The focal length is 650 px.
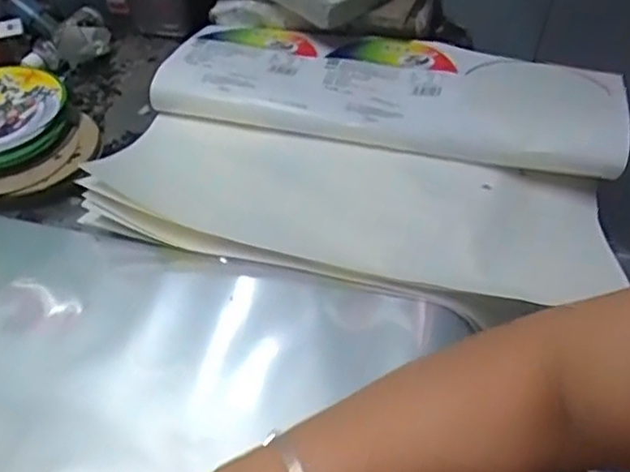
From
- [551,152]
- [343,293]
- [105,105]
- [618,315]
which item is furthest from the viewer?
[105,105]

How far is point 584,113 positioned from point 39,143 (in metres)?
0.540

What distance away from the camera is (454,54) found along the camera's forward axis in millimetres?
721

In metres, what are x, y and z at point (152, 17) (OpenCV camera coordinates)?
(-0.201, -0.271, 0.797)

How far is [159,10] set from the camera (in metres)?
0.790

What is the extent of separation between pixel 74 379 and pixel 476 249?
0.388 meters

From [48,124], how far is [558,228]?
20.16 inches

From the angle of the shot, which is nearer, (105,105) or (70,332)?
(70,332)

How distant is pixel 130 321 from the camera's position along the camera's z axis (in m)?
0.592

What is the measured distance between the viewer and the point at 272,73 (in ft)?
2.281

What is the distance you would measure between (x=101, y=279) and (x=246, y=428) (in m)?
0.190

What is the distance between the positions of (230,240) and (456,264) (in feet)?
0.676

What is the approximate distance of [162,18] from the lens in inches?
31.50

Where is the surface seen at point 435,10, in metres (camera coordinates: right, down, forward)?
(0.149, -0.280, 0.799)

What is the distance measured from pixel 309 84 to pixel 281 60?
0.189 feet

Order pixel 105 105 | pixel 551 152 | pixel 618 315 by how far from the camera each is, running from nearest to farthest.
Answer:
pixel 618 315
pixel 551 152
pixel 105 105

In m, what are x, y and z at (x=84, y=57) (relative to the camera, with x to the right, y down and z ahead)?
(-0.273, -0.211, 0.763)

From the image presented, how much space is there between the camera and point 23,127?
0.628 metres

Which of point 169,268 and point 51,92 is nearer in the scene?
point 169,268

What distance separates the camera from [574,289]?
58.9cm

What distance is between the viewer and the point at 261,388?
0.580 metres

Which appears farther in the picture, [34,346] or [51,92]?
[51,92]

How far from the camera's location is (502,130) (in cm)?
64.6
